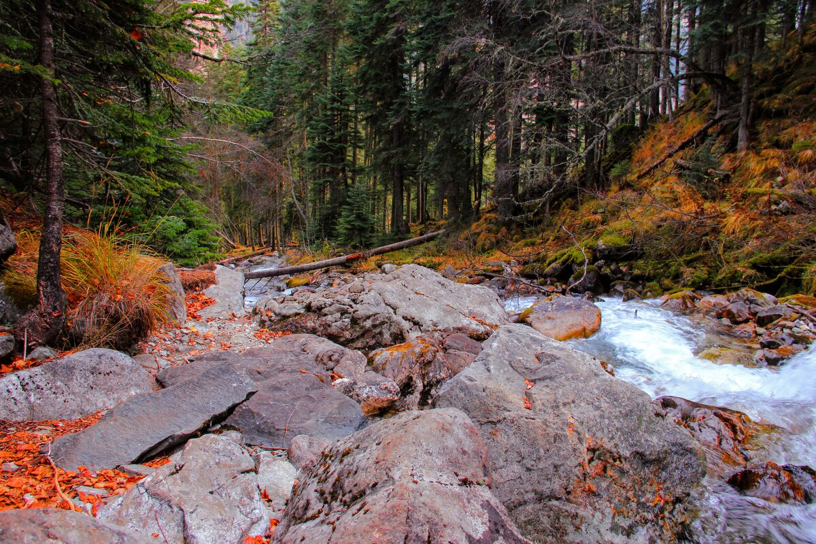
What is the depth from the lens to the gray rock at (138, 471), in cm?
257.0
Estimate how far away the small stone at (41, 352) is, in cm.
346.3
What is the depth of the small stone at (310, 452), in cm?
315.2
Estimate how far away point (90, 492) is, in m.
2.309
